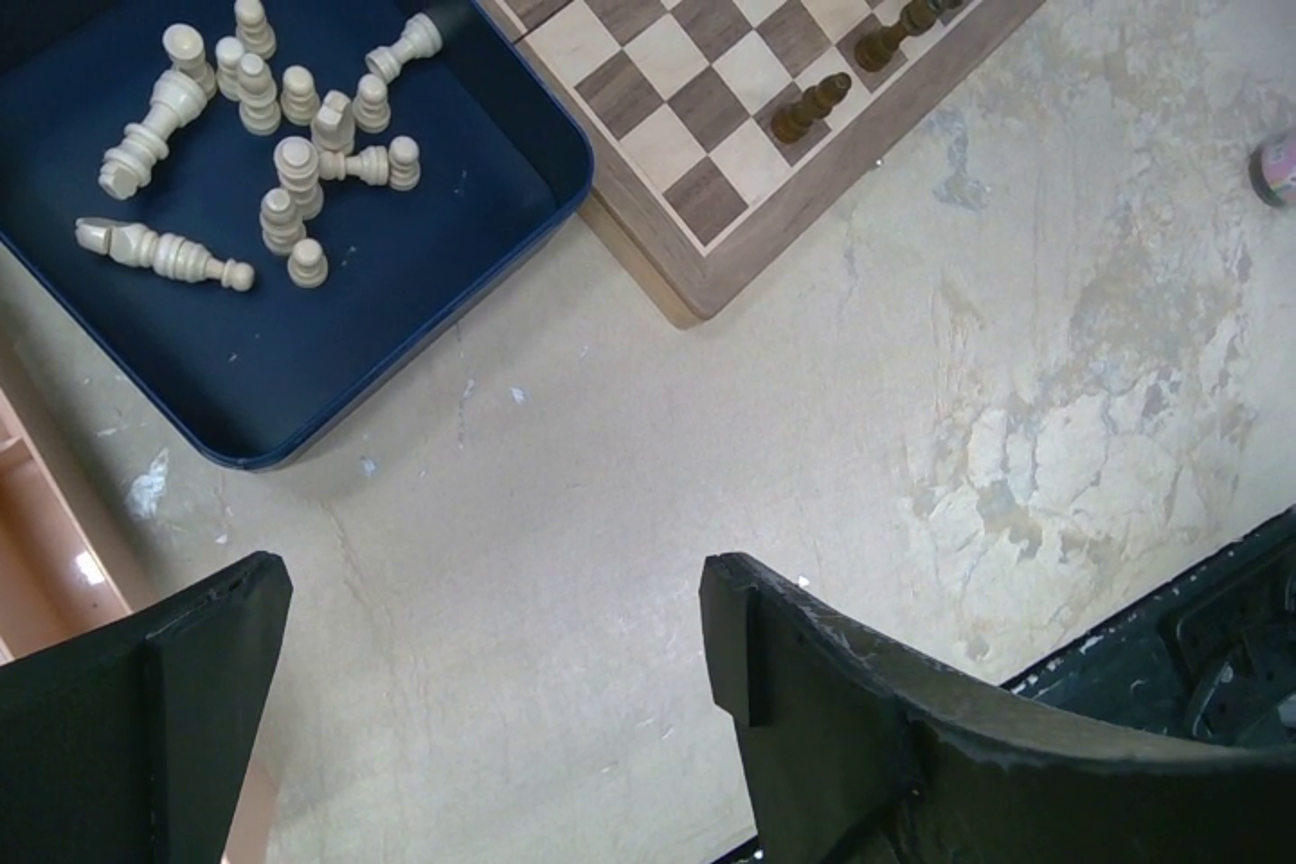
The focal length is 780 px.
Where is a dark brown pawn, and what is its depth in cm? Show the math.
Position in the image: (810, 108)
Endpoints: (776, 136), (847, 74)
Apparent span = √((847 − 776)² + (136 − 74)²) = 94 px
Physical span ≈ 4.1 cm
Distance from the camera = focal length × physical span / apparent span = 780 × 4.1 / 94 = 34.0 cm
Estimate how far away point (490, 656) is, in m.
0.332
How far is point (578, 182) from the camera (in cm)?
31.3
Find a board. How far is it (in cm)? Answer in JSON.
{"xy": [674, 72], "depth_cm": 34.3}
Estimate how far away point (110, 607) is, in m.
0.279
